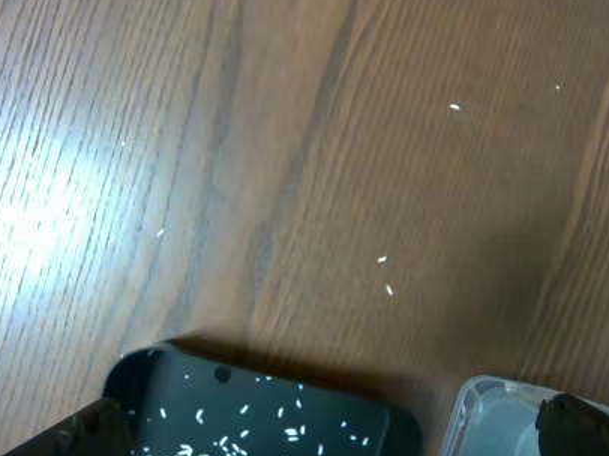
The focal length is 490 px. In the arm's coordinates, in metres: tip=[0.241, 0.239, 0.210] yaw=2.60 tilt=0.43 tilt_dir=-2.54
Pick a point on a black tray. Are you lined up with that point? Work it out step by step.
Black tray: at (299, 401)
Spot straight below the gripper: (263, 281)
Gap right in the image ~ 0.024 m
Gap up in the image ~ -0.078 m
Image right, in the arm's axes = (cos(yaw), sin(yaw)) = (cos(2.60), sin(2.60)) = (-0.857, 0.516)
Image up, in the arm's axes = (-sin(yaw), cos(yaw)) = (-0.516, -0.857)
Move = gap right * image right + gap up * image up = 0.024 * (-0.857, 0.516) + (-0.078) * (-0.516, -0.857) = (0.020, 0.079) m
Target = tip + move = (0.241, 0.239) + (0.020, 0.079) = (0.261, 0.318) m
Length of the move = sqrt(0.020**2 + 0.079**2) = 0.081 m
Lined up (within 0.02 m)? 0.081 >= 0.02, so no
